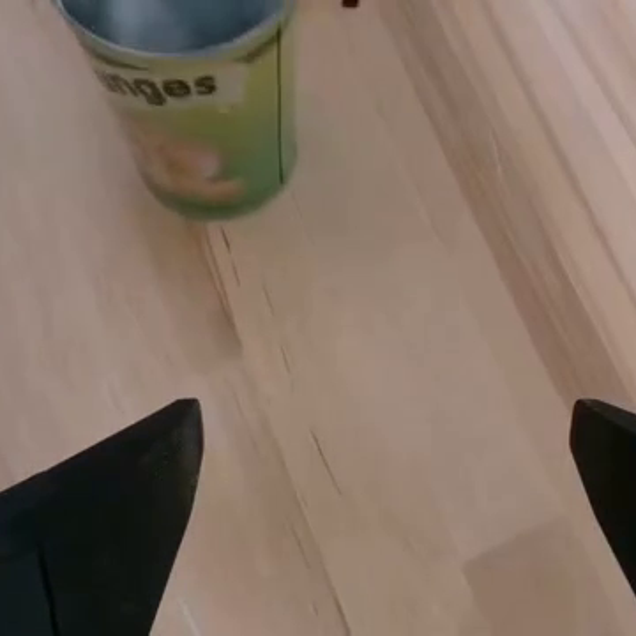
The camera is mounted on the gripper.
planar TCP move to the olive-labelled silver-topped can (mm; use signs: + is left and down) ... (+49, -68)
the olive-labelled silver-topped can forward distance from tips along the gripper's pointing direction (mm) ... 65
